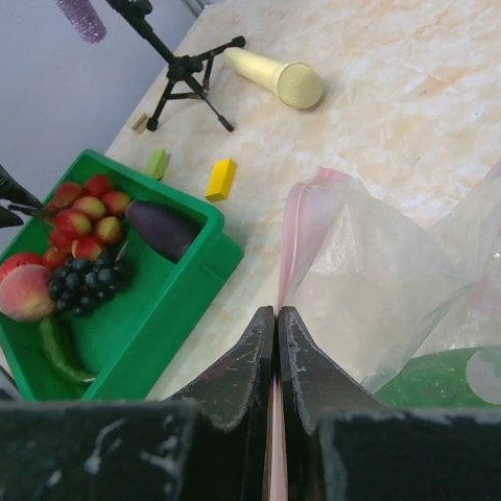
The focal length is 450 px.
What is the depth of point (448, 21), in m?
0.456
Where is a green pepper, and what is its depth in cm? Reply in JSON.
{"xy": [57, 347], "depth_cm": 49.6}
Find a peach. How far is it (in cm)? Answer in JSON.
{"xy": [24, 302], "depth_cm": 52.4}
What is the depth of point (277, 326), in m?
0.126
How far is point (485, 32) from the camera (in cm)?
41.9
